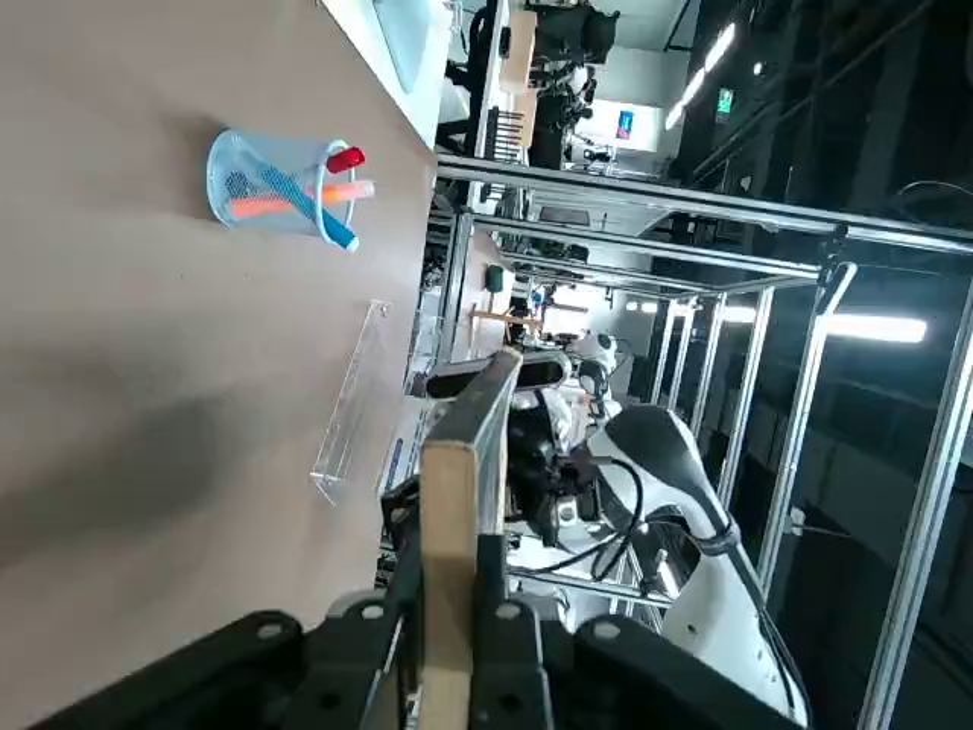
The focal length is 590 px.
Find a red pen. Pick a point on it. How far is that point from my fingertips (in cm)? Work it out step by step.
Where the fingertips would meet: pixel (457, 565), depth ≈ 15.6 cm
Red pen: pixel (350, 158), depth ≈ 47.2 cm
Ahead = object depth − fingertip depth = 47.2 − 15.6 = 31.6 cm
Right of the fingertips ≈ -10.3 cm
Down from the fingertips ≈ -22.3 cm
Straight-line distance = √(ahead² + right² + down²) = √(31.6² + (-10.3)² + (-22.3)²) = 40.0 cm
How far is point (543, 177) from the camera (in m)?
1.243
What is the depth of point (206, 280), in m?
0.509
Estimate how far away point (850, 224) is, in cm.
115.8
